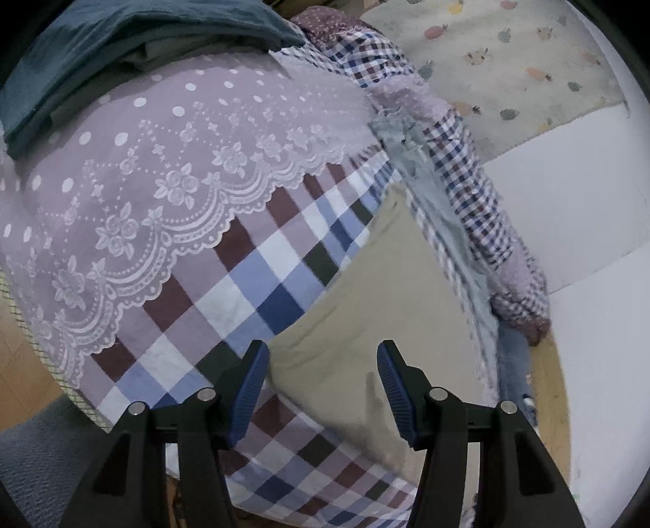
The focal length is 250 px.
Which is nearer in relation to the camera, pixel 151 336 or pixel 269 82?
pixel 151 336

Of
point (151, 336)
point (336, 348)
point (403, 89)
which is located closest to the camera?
point (151, 336)

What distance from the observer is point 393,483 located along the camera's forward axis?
18.3cm

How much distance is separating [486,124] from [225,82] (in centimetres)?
138.0

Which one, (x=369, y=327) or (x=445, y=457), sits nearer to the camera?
(x=445, y=457)

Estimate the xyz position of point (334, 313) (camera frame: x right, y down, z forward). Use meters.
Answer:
(0.010, 0.022, 0.168)

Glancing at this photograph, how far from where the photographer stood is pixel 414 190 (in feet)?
1.66

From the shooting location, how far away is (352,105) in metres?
0.46

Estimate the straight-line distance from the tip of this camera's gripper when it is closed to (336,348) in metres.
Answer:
0.04

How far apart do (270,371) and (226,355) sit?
0.092ft

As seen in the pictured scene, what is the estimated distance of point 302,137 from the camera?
0.20m

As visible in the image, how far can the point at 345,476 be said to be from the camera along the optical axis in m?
0.16

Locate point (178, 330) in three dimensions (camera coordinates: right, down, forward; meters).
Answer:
(-0.074, 0.026, 0.114)

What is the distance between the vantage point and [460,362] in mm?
327

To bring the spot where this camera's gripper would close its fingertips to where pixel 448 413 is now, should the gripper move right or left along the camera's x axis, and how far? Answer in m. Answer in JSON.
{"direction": "right", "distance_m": 0.042}

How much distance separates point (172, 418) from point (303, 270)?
0.381 ft

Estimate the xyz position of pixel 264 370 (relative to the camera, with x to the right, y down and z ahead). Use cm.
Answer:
(-2.8, 4.4, 11.6)

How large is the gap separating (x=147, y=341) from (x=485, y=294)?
925 millimetres

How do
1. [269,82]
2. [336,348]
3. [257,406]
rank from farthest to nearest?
1. [269,82]
2. [336,348]
3. [257,406]

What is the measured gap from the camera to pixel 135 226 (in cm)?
9.8

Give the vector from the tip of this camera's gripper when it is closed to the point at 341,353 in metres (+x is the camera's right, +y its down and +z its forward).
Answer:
(0.015, 0.015, 0.035)

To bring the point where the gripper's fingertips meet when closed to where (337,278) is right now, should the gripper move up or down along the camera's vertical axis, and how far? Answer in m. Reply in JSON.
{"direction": "up", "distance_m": 0.036}

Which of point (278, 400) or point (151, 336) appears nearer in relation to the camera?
point (151, 336)

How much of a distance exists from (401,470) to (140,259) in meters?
0.27

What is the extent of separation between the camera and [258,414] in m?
0.14

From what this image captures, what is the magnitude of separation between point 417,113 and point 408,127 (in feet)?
0.24

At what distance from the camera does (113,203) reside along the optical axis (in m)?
0.09
